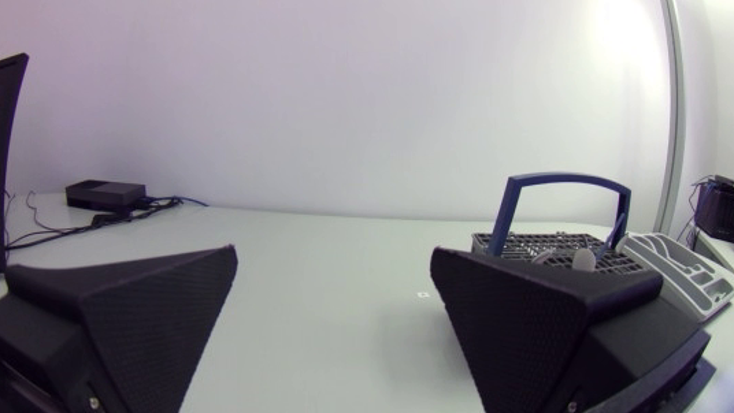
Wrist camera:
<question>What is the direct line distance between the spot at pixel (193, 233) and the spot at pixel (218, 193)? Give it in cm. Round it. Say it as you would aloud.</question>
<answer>Twenty-one centimetres</answer>
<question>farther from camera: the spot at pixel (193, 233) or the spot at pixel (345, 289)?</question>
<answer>The spot at pixel (193, 233)</answer>
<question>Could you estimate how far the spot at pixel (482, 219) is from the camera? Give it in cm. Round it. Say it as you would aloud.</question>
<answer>Eighty-seven centimetres</answer>
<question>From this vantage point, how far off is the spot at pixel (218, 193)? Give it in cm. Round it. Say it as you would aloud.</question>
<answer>Seventy-seven centimetres</answer>
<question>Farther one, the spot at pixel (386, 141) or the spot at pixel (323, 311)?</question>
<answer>The spot at pixel (386, 141)</answer>
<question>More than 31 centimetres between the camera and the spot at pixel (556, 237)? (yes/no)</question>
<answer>Yes</answer>
